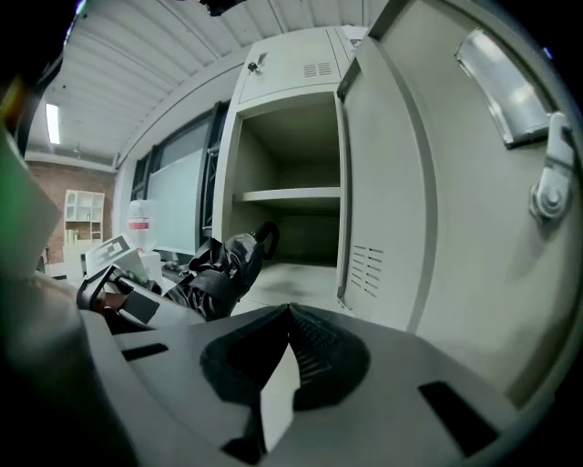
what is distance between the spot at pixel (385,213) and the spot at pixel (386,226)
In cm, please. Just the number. 1.4
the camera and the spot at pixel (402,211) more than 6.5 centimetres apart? Yes
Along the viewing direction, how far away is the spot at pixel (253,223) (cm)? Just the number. 39.5
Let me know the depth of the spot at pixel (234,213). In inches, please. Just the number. 12.3
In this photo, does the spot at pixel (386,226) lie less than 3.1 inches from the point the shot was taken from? No
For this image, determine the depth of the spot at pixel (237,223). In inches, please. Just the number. 12.7
